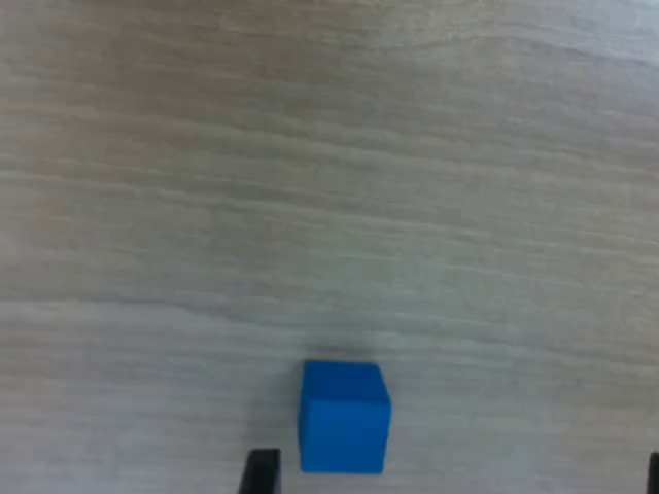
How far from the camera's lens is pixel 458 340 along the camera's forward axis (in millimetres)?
215

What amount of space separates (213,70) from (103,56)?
1.20 inches

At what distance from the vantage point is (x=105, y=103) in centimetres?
18.2

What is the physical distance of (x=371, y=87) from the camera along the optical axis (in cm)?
18.7

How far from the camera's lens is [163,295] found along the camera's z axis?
0.201 m

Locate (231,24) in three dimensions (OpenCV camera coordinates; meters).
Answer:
(-0.027, -0.063, 0.179)

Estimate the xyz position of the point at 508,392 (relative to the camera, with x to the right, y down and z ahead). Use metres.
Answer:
(0.063, 0.051, 0.223)

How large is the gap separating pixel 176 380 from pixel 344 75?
112 millimetres

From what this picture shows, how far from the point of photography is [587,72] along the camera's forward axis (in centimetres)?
19.1

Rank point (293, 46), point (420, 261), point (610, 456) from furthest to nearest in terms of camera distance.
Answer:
1. point (610, 456)
2. point (420, 261)
3. point (293, 46)

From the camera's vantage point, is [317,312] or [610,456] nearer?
[317,312]

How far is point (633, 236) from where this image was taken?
209 mm

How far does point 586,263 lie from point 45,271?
0.173m

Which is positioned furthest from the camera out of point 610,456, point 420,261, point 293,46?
point 610,456

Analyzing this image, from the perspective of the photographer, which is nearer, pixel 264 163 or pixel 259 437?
pixel 264 163

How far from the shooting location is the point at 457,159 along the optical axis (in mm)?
196

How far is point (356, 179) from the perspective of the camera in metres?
0.195

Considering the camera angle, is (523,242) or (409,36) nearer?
(409,36)

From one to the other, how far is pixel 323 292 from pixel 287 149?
0.158ft

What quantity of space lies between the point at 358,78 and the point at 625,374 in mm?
140

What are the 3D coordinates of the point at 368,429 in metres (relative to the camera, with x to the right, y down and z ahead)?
(0.012, 0.055, 0.191)

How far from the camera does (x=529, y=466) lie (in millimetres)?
233

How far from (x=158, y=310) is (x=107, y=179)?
1.73 inches
